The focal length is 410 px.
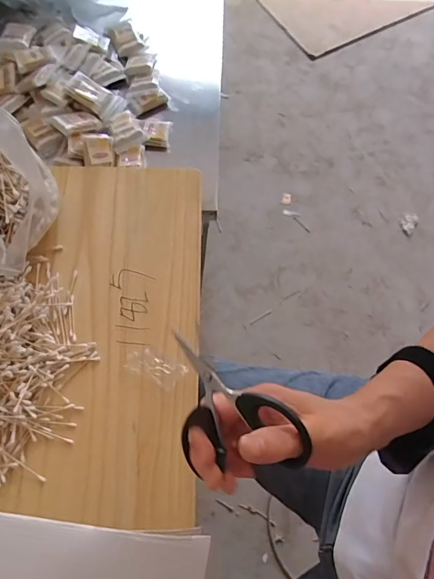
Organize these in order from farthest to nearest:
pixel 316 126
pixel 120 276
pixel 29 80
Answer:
pixel 316 126
pixel 29 80
pixel 120 276

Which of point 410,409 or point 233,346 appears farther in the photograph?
point 233,346

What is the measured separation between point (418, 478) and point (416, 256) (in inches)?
36.56

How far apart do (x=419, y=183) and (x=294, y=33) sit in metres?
0.74

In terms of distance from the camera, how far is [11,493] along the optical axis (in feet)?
1.57

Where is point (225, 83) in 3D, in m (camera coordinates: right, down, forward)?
(0.030, -0.717, 1.459)

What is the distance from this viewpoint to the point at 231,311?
110.6 cm

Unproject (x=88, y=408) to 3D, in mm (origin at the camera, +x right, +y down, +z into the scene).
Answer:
(-170, 159, 530)

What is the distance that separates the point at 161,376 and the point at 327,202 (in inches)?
35.85

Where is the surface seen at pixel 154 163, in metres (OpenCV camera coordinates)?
(-0.120, -0.240, 0.786)

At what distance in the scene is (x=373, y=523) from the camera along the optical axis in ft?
1.25

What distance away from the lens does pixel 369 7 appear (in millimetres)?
1544

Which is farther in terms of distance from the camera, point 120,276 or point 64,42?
point 64,42

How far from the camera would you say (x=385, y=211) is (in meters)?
1.23

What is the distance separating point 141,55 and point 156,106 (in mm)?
120

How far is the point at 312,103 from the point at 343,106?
108 millimetres

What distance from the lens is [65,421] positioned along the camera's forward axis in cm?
52.1

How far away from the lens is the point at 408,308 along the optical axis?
3.911ft

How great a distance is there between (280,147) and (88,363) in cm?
106.5

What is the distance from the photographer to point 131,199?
643 mm

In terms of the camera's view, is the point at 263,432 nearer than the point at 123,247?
Yes

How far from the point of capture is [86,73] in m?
0.79

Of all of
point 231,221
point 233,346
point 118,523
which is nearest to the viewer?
point 118,523
